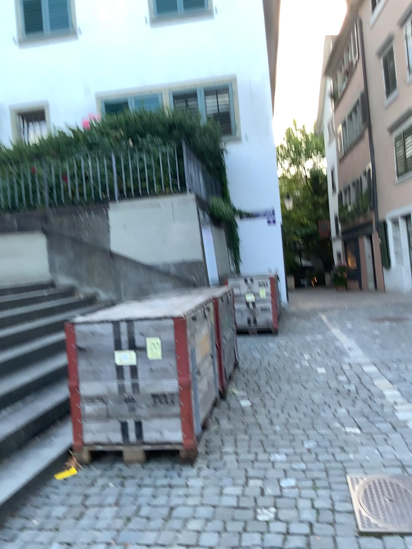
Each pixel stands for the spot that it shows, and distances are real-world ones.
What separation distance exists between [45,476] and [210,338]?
1619 mm

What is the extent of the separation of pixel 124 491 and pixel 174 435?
47 cm

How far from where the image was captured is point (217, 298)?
411 centimetres

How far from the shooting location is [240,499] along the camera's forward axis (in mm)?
2367

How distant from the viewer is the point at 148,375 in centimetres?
290

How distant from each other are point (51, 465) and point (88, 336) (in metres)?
0.82

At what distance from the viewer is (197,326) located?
349 cm

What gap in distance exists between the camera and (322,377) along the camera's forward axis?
4332 millimetres

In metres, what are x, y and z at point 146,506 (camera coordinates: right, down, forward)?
(-0.31, 1.24, 2.37)

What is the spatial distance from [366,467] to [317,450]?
330mm

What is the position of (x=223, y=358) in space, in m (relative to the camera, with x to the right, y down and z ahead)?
(0.17, 0.84, 4.28)

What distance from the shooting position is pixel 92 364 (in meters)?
2.97

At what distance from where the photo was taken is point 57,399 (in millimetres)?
3609

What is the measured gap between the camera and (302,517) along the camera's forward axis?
2.19 meters

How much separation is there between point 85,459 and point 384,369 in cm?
295

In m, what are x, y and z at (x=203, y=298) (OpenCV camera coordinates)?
(-0.01, 0.24, 3.74)

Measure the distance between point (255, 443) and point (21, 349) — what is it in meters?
2.46

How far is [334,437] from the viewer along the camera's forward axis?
3.01 m
